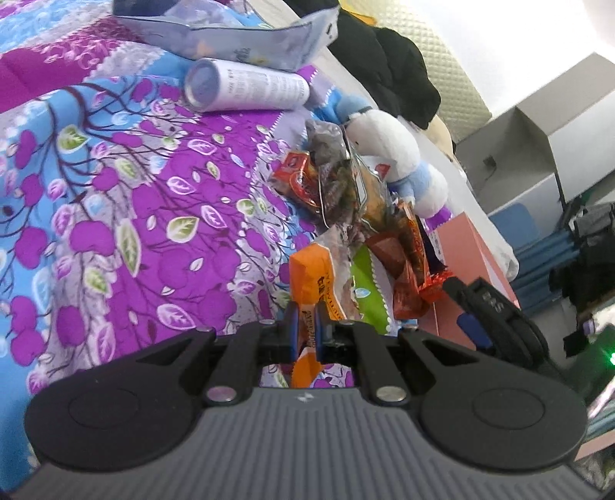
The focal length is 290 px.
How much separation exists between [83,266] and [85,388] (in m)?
0.09

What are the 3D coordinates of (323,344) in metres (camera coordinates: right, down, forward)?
(0.006, 0.038, 0.102)

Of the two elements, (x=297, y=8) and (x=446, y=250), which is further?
(x=297, y=8)

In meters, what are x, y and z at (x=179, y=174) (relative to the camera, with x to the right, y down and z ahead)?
(-0.097, -0.051, 0.199)

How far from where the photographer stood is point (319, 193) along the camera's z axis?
1.059ft

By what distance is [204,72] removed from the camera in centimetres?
24.3

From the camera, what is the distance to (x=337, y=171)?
336mm

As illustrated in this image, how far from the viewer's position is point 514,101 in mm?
1637

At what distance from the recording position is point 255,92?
293mm

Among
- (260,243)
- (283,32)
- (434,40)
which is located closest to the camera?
(260,243)

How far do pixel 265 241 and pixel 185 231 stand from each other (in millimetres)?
72

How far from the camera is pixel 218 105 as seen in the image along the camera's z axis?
0.26 meters

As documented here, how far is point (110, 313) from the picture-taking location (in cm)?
11.5

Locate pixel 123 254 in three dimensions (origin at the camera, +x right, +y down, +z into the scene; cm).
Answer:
(-10.2, 0.7, 13.7)

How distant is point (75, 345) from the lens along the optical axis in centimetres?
9.3

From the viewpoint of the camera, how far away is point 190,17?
0.887 ft

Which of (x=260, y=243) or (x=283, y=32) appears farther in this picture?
(x=283, y=32)

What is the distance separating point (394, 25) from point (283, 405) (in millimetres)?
1983

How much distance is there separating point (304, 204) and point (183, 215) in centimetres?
14.9

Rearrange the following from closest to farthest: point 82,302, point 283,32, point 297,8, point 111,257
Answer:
point 82,302, point 111,257, point 283,32, point 297,8

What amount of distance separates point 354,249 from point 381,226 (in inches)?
2.70

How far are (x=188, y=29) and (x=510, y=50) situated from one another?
2.29 m

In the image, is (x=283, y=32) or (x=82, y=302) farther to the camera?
(x=283, y=32)
